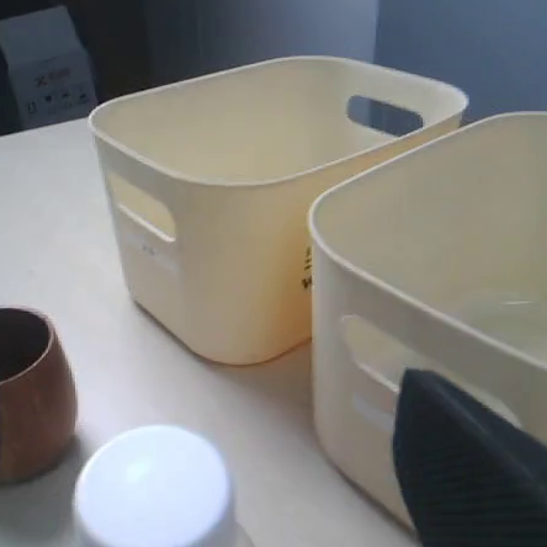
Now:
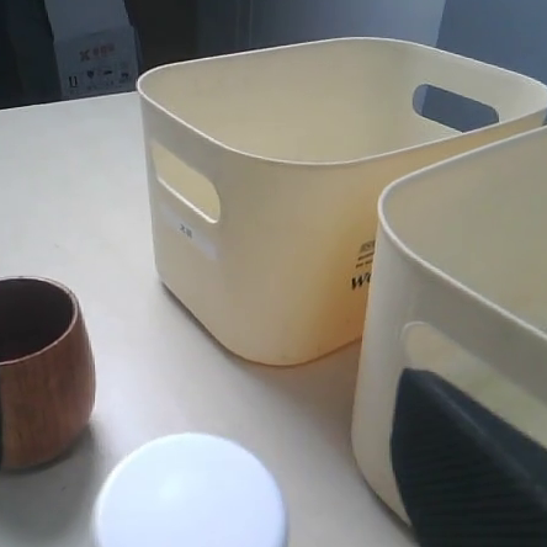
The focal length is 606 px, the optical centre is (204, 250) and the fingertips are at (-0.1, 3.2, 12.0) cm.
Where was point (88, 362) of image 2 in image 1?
[67, 380]
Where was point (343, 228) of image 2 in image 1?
[288, 236]
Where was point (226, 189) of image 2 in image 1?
[179, 211]
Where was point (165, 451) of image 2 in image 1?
[130, 443]
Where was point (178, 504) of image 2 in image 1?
[141, 482]
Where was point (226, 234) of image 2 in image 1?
[183, 251]
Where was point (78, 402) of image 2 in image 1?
[61, 416]
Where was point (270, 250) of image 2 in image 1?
[224, 262]
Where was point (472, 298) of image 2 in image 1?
[390, 294]
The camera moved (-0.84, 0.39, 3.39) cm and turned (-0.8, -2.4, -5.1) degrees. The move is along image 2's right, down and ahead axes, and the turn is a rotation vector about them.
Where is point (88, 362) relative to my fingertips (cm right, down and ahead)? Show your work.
Same point in image 1: (67, 380)
Lens distortion: small
Corrected for the turn = (67, 380) rotated by (0.8, 2.4, 5.1) degrees = (83, 359)
Parallax in x = 83 − 88 = -5 px, too small to triangulate
Depth by eye ≈ 30.3 cm
Right of the camera = (x − centre x) × depth / focal length = (88 − 204) × 30.3 / 606 = -5.8 cm
Down from the camera = (y − centre y) × depth / focal length = (362 − 250) × 30.3 / 606 = 5.6 cm
Offset = (right, down, depth) − fingertips = (-5.8, 5.6, 30.3) − (-0.1, 3.2, 12.0) = (-5.7, 2.4, 18.3) cm
Would closing now pinch that exact spot? no
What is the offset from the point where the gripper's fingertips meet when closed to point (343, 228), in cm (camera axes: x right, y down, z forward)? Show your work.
Same point in image 1: (288, 236)
Lens distortion: small
Corrected for the turn = (288, 236) rotated by (0.8, 2.4, 5.1) degrees = (315, 236)
Parallax in x = 315 − 343 = -28 px
Pixels from centre = 315 − 204 = 111 px
Depth = (focal length × move right − pixels from centre × move ahead) / parallax = (606 × (-0.84) − 111 × 3.39) / (-28) = (-509.04 − 376.29) / (-28) = -885.33 / (-28) = 31.6 cm
Right of the camera = (x − centre x) × depth / focal length = (343 − 204) × 31.6 / 606 = 7.2 cm
Down from the camera = (y − centre y) × depth / focal length = (228 − 250) × 31.6 / 606 = -1.1 cm
Offset = (right, down, depth) − fingertips = (7.2, -1.1, 31.6) − (-0.1, 3.2, 12.0) = (7.3, -4.3, 19.6) cm
Would closing now pinch that exact spot? no
